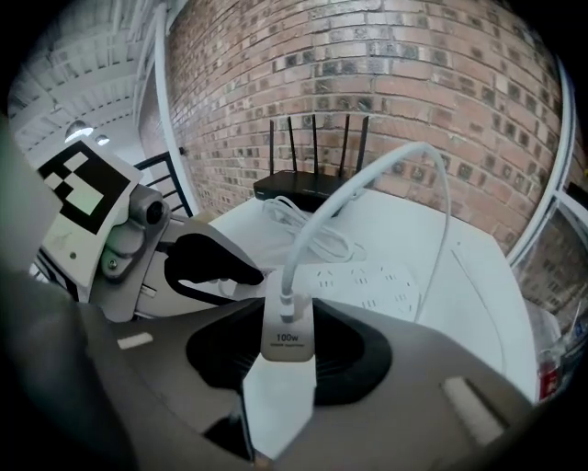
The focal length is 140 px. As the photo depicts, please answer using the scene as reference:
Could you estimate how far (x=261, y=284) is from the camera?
6.18 inches

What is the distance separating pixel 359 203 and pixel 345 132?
20.9cm

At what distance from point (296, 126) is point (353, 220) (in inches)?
16.55

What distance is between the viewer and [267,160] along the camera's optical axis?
24.05 inches

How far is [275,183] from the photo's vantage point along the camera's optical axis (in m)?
0.369

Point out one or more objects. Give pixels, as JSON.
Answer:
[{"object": "charger", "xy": [287, 338]}, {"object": "power strip", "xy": [377, 281]}]

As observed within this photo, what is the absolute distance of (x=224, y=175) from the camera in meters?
0.877

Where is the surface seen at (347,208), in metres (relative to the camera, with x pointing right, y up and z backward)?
(0.139, 0.062, -0.335)

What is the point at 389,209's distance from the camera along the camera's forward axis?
0.327 m

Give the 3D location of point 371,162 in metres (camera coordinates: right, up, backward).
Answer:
(0.252, 0.225, -0.382)

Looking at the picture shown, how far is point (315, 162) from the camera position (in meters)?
0.423

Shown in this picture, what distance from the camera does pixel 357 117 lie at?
1.070ft

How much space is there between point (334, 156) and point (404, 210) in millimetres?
288

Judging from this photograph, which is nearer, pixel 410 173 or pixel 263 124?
pixel 410 173

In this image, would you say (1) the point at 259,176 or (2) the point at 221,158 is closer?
(1) the point at 259,176

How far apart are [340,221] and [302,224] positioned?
0.100 metres

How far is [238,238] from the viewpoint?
0.872 ft

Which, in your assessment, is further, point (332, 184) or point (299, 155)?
point (299, 155)
